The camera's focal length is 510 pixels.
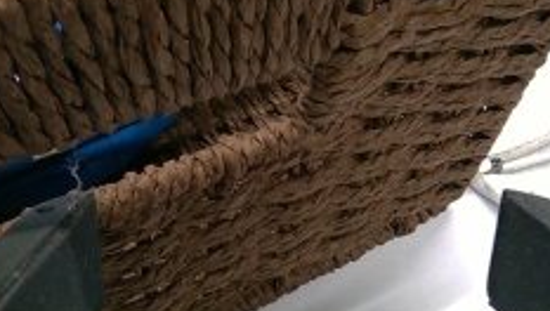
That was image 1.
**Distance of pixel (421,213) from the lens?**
18.9 cm

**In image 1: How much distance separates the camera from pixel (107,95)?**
7.6 cm

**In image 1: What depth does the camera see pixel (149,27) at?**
7.3 cm

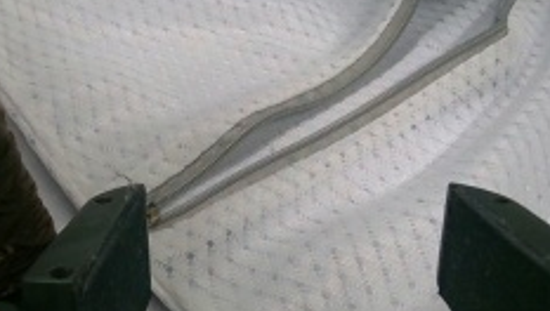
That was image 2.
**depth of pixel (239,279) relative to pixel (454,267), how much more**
4.0 cm

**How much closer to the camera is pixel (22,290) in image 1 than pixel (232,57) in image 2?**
12.8 cm

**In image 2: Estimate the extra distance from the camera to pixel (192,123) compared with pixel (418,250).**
2.4 cm

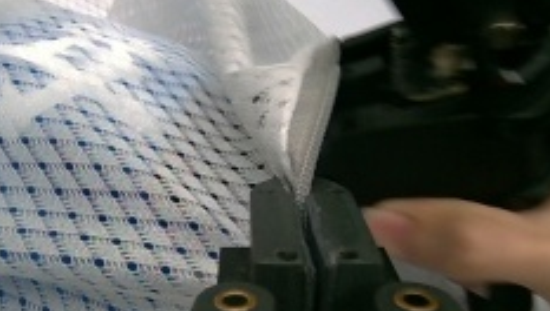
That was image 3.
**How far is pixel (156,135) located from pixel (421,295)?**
9.5 cm

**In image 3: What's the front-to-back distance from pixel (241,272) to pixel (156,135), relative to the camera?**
5.9 cm

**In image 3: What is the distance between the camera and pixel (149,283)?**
12.2 cm

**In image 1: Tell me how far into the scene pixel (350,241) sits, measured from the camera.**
17.1 cm

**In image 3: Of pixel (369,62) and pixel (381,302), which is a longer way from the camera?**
pixel (369,62)

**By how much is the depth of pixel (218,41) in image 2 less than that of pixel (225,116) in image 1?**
3.9 cm

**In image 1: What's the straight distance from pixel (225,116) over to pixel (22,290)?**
17.4 cm

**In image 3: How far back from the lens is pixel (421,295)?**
7.3 cm

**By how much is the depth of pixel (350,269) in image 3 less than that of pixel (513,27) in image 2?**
12.7 cm

